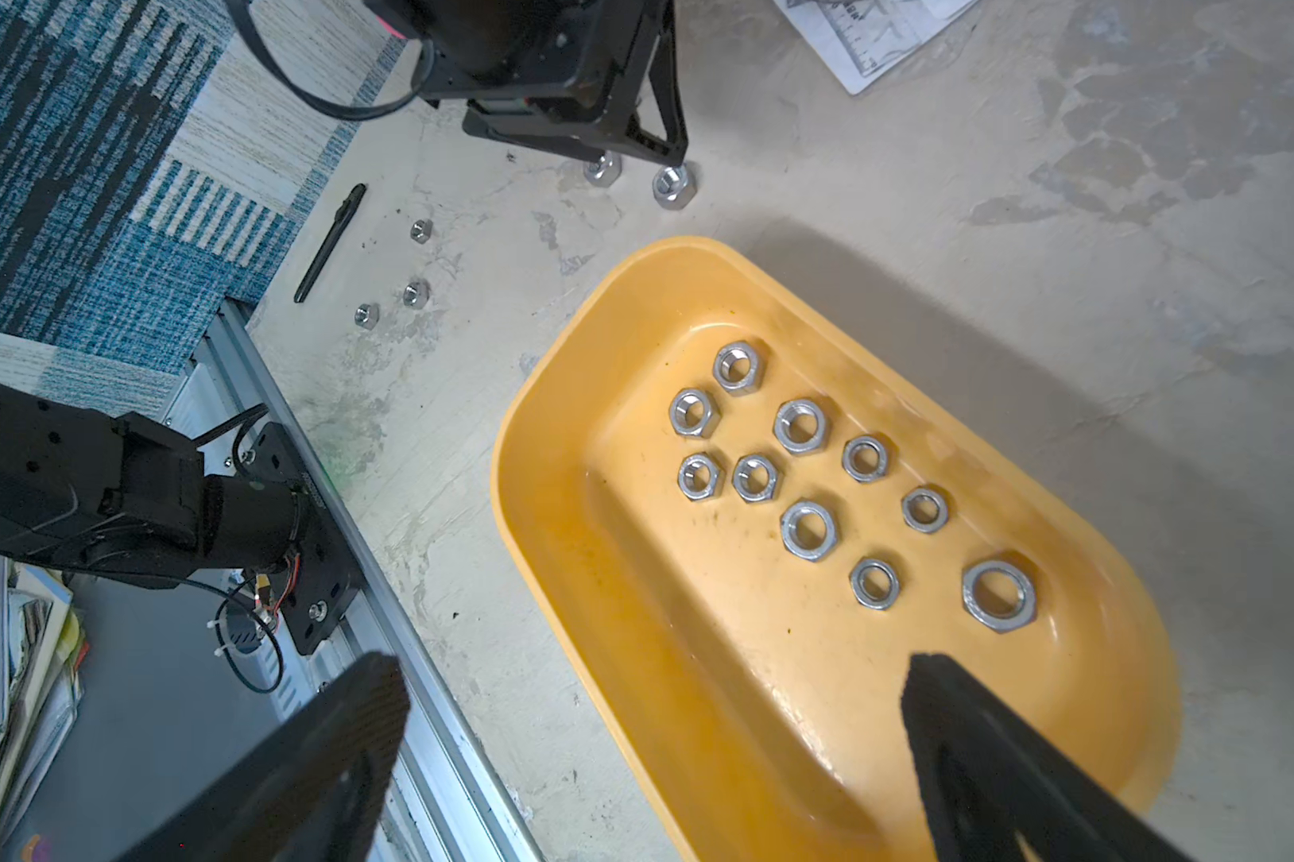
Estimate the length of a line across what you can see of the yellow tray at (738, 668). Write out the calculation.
True span ≈ 16.3 cm
Opposite edges: (660, 816), (965, 428)
Span in pixels = sqrt((965 - 660)^2 + (816 - 428)^2) = 494 px
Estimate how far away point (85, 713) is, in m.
0.530
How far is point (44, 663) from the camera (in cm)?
53.9
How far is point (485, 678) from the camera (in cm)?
32.1
